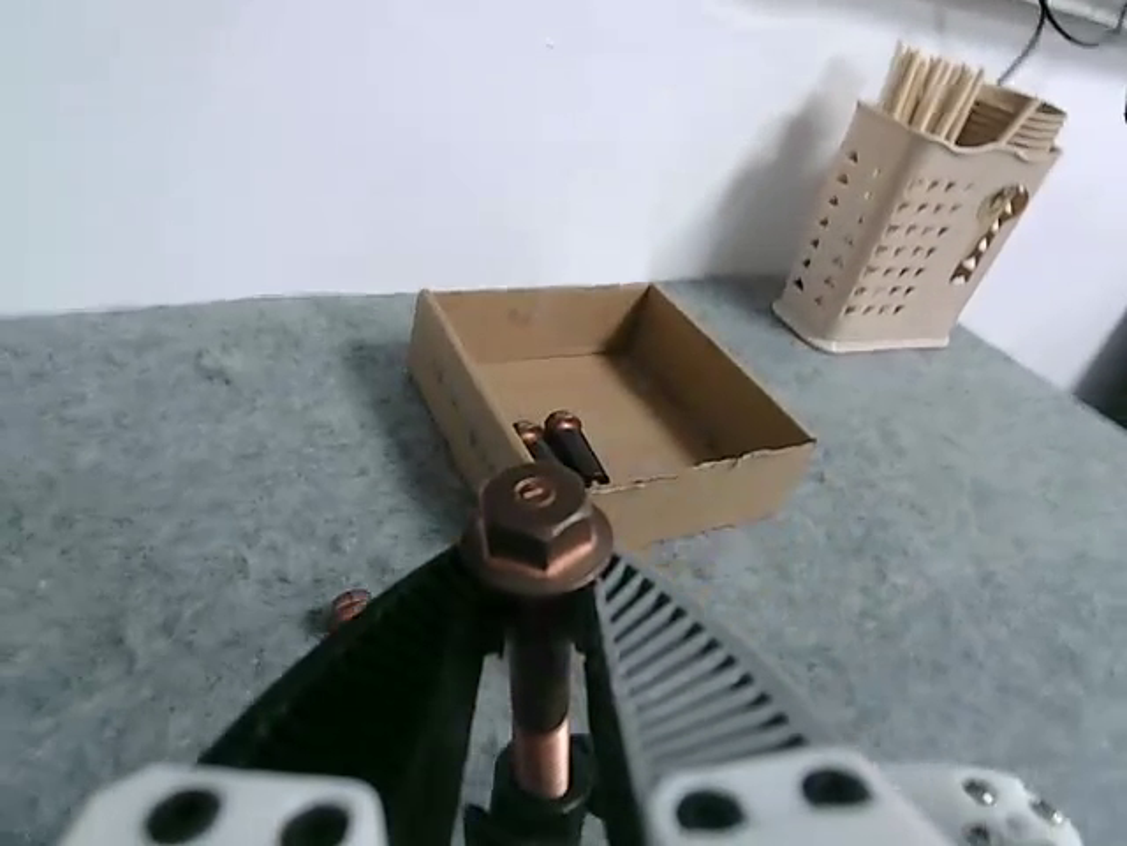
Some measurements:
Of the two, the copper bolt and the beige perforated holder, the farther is the beige perforated holder.
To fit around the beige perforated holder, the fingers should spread 14.9 cm.
